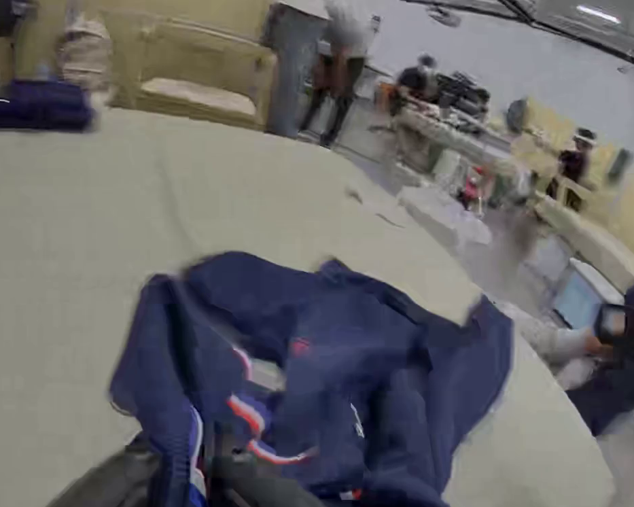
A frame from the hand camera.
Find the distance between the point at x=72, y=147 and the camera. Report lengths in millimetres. 612
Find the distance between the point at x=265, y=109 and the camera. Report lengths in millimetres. 1563
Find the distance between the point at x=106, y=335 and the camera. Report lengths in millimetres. 315
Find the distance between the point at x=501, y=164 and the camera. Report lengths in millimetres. 3793
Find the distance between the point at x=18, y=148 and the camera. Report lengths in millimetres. 538
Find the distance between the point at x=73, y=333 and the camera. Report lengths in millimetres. 297
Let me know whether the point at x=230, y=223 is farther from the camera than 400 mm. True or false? True.
